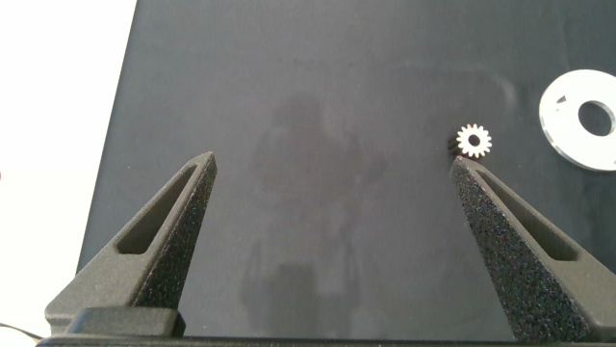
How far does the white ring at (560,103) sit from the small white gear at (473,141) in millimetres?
145 millimetres.
